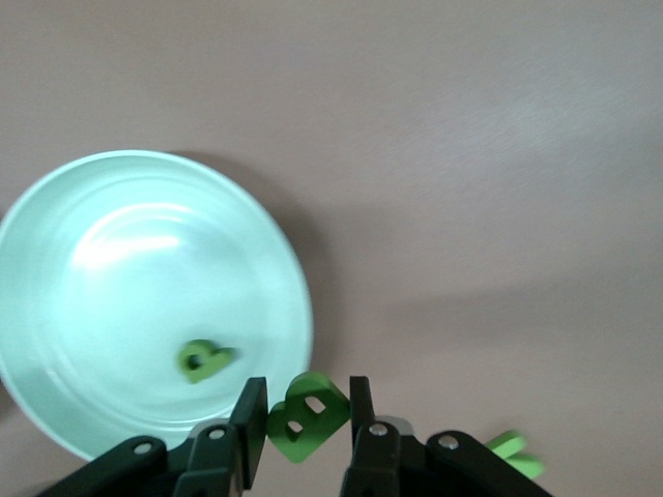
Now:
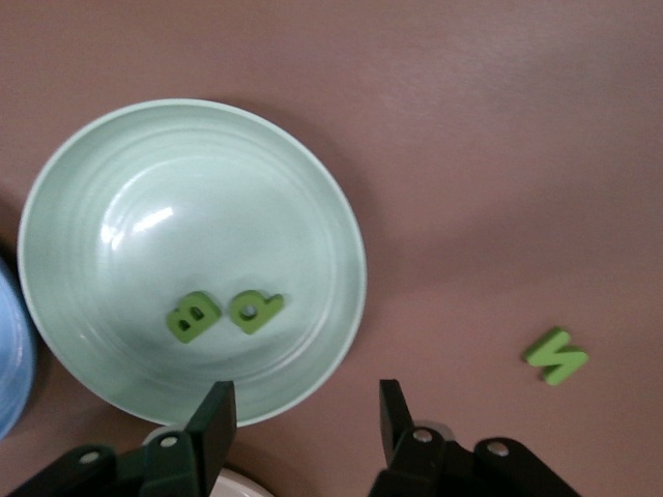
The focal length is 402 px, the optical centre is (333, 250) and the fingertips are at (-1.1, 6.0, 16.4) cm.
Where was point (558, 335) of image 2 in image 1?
[512, 440]
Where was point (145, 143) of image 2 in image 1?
[113, 191]
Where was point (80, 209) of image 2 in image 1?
[51, 244]
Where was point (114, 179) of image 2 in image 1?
[80, 222]
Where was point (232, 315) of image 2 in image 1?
[180, 361]
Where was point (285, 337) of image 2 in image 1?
[230, 390]
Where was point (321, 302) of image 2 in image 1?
[269, 362]
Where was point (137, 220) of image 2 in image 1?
[99, 262]
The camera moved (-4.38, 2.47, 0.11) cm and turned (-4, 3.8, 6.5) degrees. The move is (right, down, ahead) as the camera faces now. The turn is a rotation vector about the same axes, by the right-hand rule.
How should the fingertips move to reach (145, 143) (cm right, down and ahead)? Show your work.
In image 1: (113, 191)
Lens distortion: small
Without the rotation = (113, 191) rotated by (4, -3.8, -6.5) degrees = (67, 187)
Disparity in x = 67 - 145 = -78 px
Pixels from centre = 67 - 333 = -266 px
Depth = (focal length × move right - pixels from centre × move ahead) / disparity = (402 × (-4.38) - (-266) × 0.11) / (-78) = (-1760.76 - (-29.26)) / (-78) = -1731.5 / (-78) = 22.2 cm
Right of the camera = (x - centre x) × depth / focal length = (145 - 333) × 22.2 / 402 = -10.4 cm
Down from the camera = (y - centre y) × depth / focal length = (143 - 250) × 22.2 / 402 = -5.9 cm
Offset = (right, down, depth) - fingertips = (-10.4, -5.9, 22.2) - (-1.1, 6.0, 16.4) = (-9.3, -11.9, 5.8) cm
If I closed now, would that point be between the fingertips? no
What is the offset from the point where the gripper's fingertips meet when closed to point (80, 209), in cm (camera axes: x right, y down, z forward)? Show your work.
In image 1: (51, 244)
Lens distortion: small
Without the rotation = (51, 244) rotated by (4, -3.8, -6.5) degrees = (9, 250)
Disparity in x = 9 - 80 = -71 px
Pixels from centre = 9 - 333 = -324 px
Depth = (focal length × move right - pixels from centre × move ahead) / disparity = (402 × (-4.38) - (-324) × 0.11) / (-71) = (-1760.76 - (-35.64)) / (-71) = -1725.12 / (-71) = 24.3 cm
Right of the camera ≈ -15.5 cm
Down from the camera ≈ -2.5 cm
Offset = (right, down, depth) - fingertips = (-15.5, -2.5, 24.3) - (-1.1, 6.0, 16.4) = (-14.4, -8.5, 7.9) cm
If I closed now, would that point be between the fingertips? no
